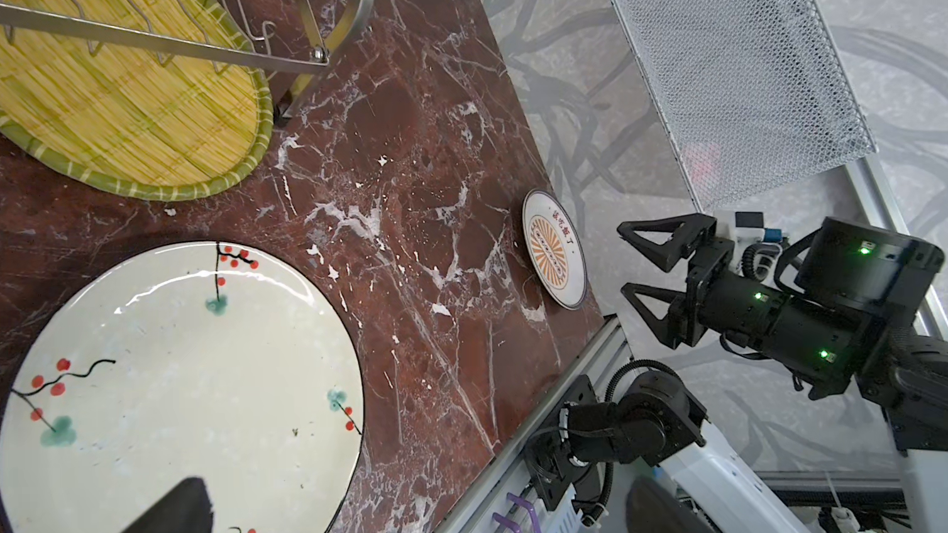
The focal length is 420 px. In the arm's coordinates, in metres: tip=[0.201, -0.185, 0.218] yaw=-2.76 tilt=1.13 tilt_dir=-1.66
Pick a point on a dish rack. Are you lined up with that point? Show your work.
Dish rack: pixel (322, 58)
Spot straight below the gripper: (145, 499)
Error right in the picture ≈ 0.025 m
Error up in the picture ≈ 0.263 m
Picture right, in the arm's axes = (cos(yaw), sin(yaw)) = (cos(-2.76), sin(-2.76)) = (-0.928, -0.372)
Picture up, in the arm's axes = (-sin(yaw), cos(yaw)) = (0.372, -0.928)
Move = error right × picture right + error up × picture up = 0.025 × (-0.928, -0.372) + 0.263 × (0.372, -0.928) = (0.075, -0.253) m
Goal = tip + move = (0.201, -0.185) + (0.075, -0.253) = (0.276, -0.438) m
Distance to move = √(0.075² + (-0.253)²) = 0.264 m
Lined up (within 0.02 m)? 0.264 ≥ 0.02, so no
